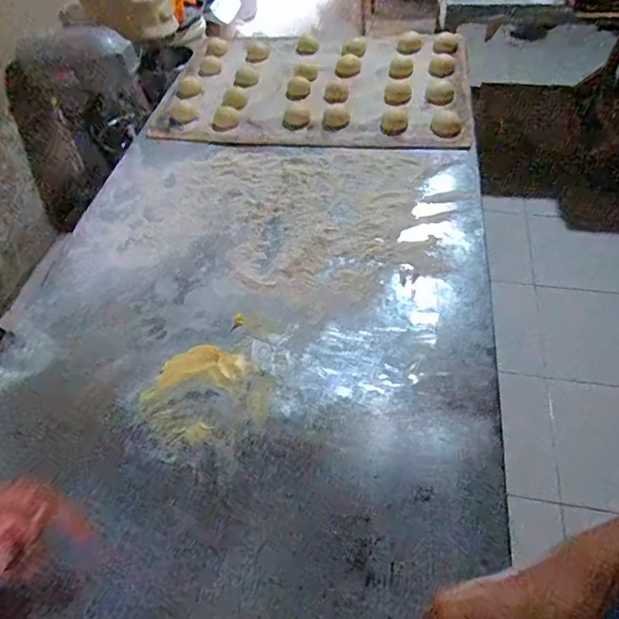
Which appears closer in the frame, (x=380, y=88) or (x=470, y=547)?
(x=470, y=547)

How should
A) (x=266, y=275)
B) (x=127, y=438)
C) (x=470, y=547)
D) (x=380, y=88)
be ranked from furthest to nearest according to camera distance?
(x=380, y=88)
(x=266, y=275)
(x=127, y=438)
(x=470, y=547)

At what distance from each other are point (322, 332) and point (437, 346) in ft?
0.474

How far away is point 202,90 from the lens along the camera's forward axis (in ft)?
3.444

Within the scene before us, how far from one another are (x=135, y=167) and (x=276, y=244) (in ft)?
1.093

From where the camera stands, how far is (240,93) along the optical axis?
1.017 metres

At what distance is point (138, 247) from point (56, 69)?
1.762m

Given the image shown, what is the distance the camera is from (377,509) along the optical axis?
48.3cm

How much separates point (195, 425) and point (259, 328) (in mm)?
150

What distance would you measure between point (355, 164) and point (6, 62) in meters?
1.878

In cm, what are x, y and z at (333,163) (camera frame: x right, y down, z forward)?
(4.2, -25.4, 85.1)

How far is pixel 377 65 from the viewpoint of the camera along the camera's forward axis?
1.043 m

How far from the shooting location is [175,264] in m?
0.723

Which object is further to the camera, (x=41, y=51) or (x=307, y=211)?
(x=41, y=51)

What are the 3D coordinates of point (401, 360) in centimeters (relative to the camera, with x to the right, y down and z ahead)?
(11.2, 6.2, 59.4)

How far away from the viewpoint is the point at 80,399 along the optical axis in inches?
22.61

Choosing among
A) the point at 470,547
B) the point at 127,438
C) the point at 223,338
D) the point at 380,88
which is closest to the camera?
the point at 470,547

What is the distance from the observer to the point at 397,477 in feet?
1.642

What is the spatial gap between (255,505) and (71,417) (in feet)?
0.786

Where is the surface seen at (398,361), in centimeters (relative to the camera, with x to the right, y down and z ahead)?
(10.8, 6.4, 59.4)

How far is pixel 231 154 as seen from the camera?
90.1cm

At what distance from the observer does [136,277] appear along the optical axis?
0.710 m
